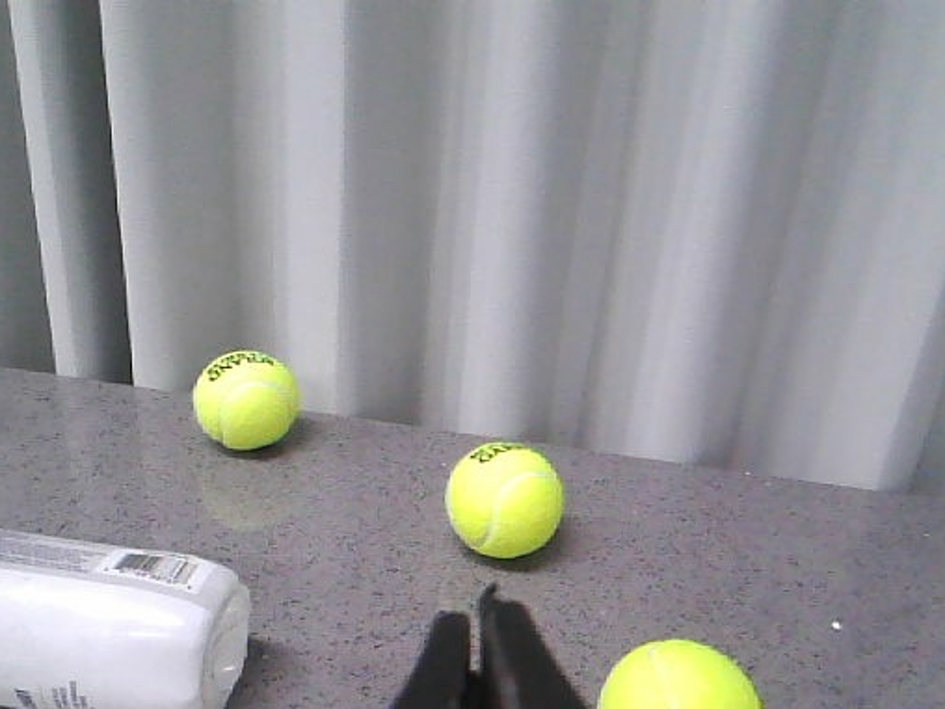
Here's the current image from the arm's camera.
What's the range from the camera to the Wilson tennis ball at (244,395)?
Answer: 58.9 cm
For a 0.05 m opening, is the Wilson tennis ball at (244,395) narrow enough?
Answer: No
